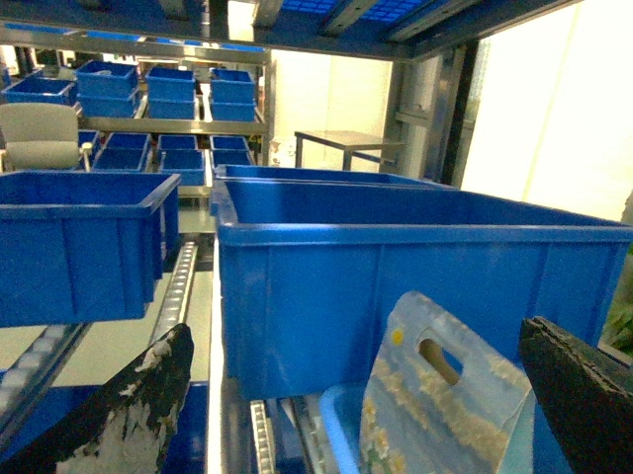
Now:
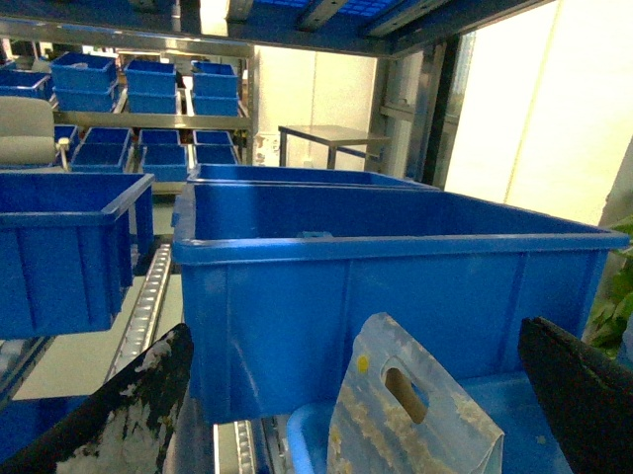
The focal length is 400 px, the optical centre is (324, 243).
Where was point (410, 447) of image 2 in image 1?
[446, 407]
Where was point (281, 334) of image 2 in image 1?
[315, 315]
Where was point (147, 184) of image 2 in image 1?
[175, 183]
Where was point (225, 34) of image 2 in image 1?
[251, 39]
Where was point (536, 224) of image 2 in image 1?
[557, 218]
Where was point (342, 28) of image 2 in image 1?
[364, 33]
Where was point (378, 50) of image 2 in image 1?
[398, 55]
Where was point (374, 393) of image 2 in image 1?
[409, 362]
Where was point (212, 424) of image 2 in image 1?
[249, 400]
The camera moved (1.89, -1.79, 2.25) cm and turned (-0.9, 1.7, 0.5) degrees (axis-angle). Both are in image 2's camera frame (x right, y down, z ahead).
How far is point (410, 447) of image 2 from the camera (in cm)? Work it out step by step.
Match in image 1: (446, 407)
Lens distortion: small
Without the rotation = (446, 407) rotated by (0.9, -1.7, -0.5) degrees = (434, 397)
Shift in y = 397 - 447 = -50 px
Pixels from centre = 397 - 243 = 154 px
Depth = (focal length × move down - pixels from centre × move ahead) / shift = (400 × (-1.79) - 154 × 2.25) / (-50) = (-716 - 346.5) / (-50) = -1062.5 / (-50) = 21.2 cm
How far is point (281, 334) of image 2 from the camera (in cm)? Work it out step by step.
Match in image 1: (315, 315)
Lens distortion: small
Without the rotation = (315, 315) rotated by (0.9, -1.7, -0.5) degrees = (304, 309)
Shift in y = 309 - 334 = -25 px
Pixels from centre = 309 - 243 = 66 px
Depth = (focal length × move down - pixels from centre × move ahead) / shift = (400 × (-1.79) - 66 × 2.25) / (-25) = (-716 - 148.5) / (-25) = -864.5 / (-25) = 34.6 cm
